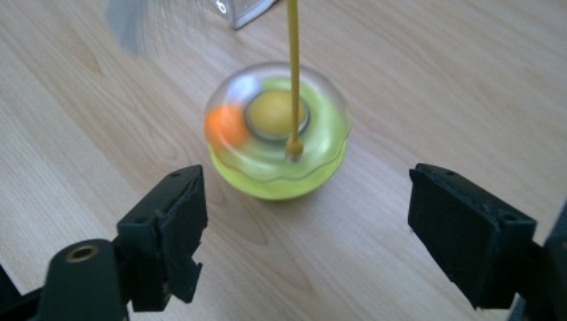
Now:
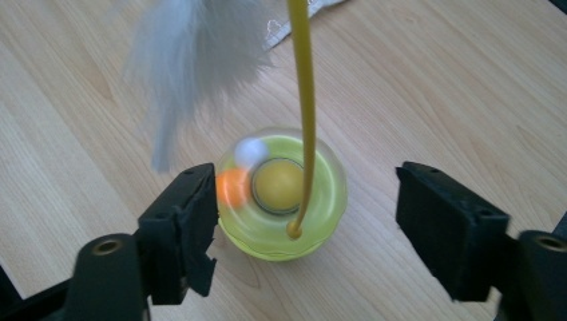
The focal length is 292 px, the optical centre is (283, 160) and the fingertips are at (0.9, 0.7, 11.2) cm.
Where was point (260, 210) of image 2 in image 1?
[257, 141]
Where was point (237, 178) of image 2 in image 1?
[230, 113]
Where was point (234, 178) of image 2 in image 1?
[227, 113]
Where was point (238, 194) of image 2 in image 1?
[233, 127]
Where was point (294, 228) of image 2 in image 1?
[293, 141]
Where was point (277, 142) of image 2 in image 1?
[270, 75]
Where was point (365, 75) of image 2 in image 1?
[358, 32]
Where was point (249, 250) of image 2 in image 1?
[249, 186]
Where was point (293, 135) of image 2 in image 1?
[286, 69]
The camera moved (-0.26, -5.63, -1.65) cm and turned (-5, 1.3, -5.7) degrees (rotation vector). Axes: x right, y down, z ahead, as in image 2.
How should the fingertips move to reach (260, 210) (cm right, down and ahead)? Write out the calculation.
Match in image 1: (257, 141)
Lens distortion: small
Corrected for the turn = (257, 141) rotated by (5, -1.3, 5.7) degrees = (253, 112)
Disparity in y = 112 - 210 = -98 px
Pixels from centre = 112 - 160 = -48 px
Depth = (focal length * move down - pixels from centre * move ahead) / disparity = (292 * (-5.63) - (-48) * (-1.65)) / (-98) = (-1643.96 - 79.2) / (-98) = -1723.16 / (-98) = 17.6 cm
Right of the camera = (x - centre x) * depth / focal length = (260 - 283) * 17.6 / 292 = -1.4 cm
Down from the camera = (y - centre y) * depth / focal length = (210 - 160) * 17.6 / 292 = 3.0 cm
Offset = (right, down, depth) - fingertips = (-1.4, 3.0, 17.6) - (0.9, 0.7, 11.2) = (-2.3, 2.3, 6.4) cm
Would closing now pinch that exact spot? no
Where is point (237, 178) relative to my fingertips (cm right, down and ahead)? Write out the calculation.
Match in image 1: (230, 113)
Lens distortion: small
Corrected for the turn = (230, 113) rotated by (5, -1.3, 5.7) degrees = (228, 81)
Disparity in y = 81 - 178 = -97 px
Pixels from centre = 81 - 160 = -79 px
Depth = (focal length * move down - pixels from centre * move ahead) / disparity = (292 * (-5.63) - (-79) * (-1.65)) / (-97) = (-1643.96 - 130.35) / (-97) = -1774.31 / (-97) = 18.3 cm
Right of the camera = (x - centre x) * depth / focal length = (237 - 283) * 18.3 / 292 = -2.9 cm
Down from the camera = (y - centre y) * depth / focal length = (178 - 160) * 18.3 / 292 = 1.1 cm
Offset = (right, down, depth) - fingertips = (-2.9, 1.1, 18.3) - (0.9, 0.7, 11.2) = (-3.8, 0.4, 7.1) cm
Would closing now pinch that exact spot? no
